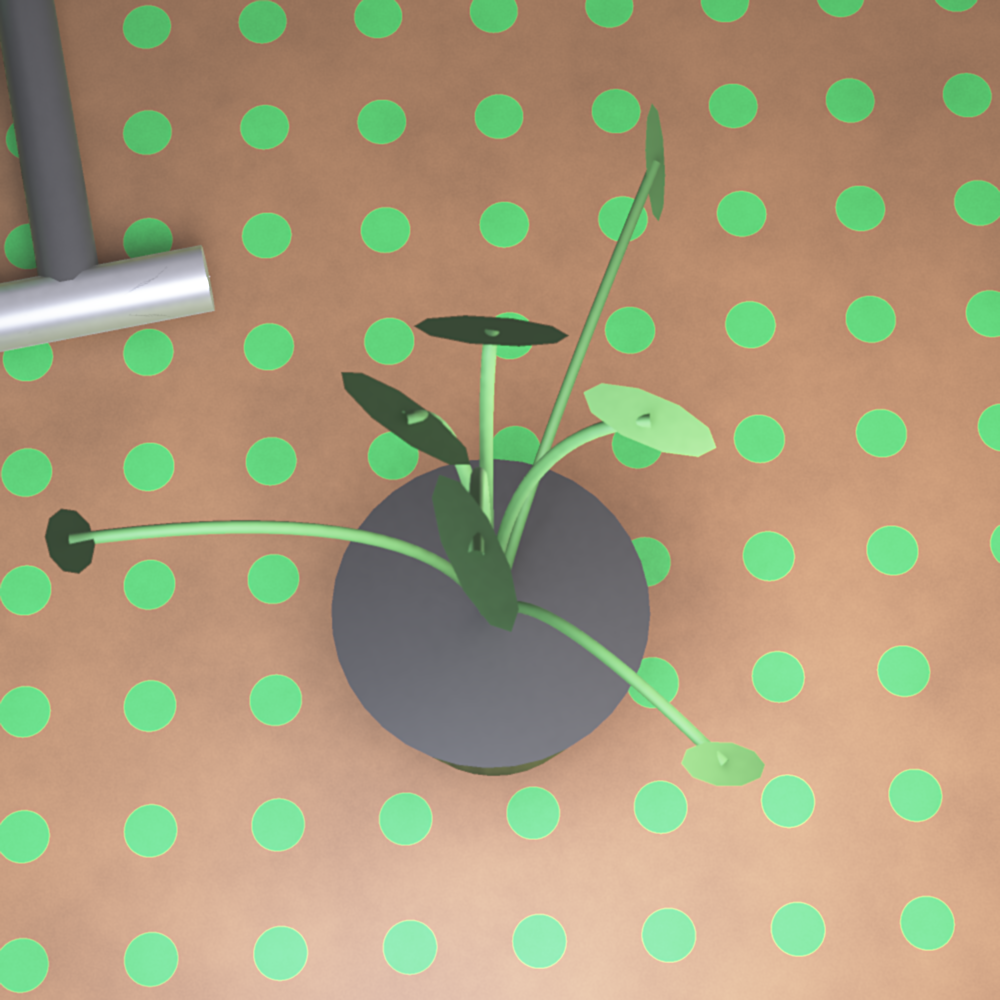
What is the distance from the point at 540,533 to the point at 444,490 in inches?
11.34

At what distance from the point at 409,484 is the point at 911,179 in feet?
0.92

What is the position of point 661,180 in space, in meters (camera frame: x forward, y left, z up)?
(0.904, -0.057, 0.112)

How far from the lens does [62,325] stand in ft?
3.37

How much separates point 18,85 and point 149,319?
0.377 feet

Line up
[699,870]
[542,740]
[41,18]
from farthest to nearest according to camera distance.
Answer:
[41,18]
[699,870]
[542,740]

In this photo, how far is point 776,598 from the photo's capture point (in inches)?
39.81

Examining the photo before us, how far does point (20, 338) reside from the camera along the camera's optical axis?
1.03 m

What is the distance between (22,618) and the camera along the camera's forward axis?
39.84 inches

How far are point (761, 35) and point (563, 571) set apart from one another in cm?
29.5

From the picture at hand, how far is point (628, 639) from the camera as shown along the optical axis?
0.90m

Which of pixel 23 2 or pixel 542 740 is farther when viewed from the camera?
pixel 23 2

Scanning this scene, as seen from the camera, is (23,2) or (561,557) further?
(23,2)

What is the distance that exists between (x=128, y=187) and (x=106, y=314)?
68 mm

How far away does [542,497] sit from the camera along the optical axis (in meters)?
0.92

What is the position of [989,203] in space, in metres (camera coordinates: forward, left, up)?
(1.060, -0.202, 0.122)

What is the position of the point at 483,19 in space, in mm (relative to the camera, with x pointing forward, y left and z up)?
(1088, 7, 204)

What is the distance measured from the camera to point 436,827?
3.234 feet

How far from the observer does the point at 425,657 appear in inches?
35.49

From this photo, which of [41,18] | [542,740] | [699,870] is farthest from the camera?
[41,18]

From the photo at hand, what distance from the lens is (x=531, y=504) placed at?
91.8 centimetres

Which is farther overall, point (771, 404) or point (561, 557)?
point (771, 404)

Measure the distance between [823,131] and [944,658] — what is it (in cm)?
22.9
